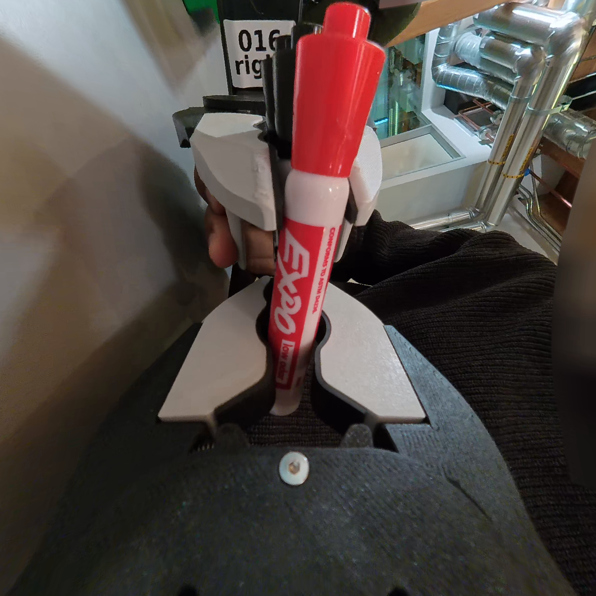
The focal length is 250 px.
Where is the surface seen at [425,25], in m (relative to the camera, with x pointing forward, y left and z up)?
(2.015, -1.024, 2.195)

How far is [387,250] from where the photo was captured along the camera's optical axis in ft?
1.221

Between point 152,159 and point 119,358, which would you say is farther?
point 152,159

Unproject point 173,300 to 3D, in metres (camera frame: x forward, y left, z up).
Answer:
(0.141, 0.070, -0.001)

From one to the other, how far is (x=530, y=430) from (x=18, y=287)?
304 millimetres

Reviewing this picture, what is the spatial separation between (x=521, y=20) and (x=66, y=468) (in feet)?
10.900

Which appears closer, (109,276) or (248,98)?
(109,276)

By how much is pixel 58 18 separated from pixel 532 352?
1.225ft

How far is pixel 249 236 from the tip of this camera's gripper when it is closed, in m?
0.039

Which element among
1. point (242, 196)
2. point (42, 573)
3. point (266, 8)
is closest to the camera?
point (42, 573)

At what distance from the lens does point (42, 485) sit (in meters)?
0.071

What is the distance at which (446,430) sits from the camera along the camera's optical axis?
60mm

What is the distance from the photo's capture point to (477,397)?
0.689 ft

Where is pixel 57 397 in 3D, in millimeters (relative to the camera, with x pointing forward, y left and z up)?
(79, 76, -31)

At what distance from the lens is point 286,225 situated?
0.218 feet

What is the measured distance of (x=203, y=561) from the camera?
0.129ft

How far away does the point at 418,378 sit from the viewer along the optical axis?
0.241ft

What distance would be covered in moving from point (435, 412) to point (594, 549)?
0.690 feet

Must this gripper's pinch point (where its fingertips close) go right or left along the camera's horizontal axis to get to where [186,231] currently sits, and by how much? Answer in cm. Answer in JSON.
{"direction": "left", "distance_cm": 7.3}

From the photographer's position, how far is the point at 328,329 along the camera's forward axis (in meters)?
0.093

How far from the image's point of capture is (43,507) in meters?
0.070

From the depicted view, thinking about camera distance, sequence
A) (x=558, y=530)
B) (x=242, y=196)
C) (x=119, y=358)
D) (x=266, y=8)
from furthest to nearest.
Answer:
(x=558, y=530), (x=266, y=8), (x=119, y=358), (x=242, y=196)

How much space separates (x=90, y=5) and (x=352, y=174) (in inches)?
6.79

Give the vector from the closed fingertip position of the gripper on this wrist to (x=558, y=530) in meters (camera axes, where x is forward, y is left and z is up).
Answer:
(0.015, -0.168, -0.157)

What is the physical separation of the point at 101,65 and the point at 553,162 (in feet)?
12.182

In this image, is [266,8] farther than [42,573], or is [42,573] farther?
[266,8]

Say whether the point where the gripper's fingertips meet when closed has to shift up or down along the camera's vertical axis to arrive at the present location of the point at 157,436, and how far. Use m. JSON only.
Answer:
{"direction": "down", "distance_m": 0.042}
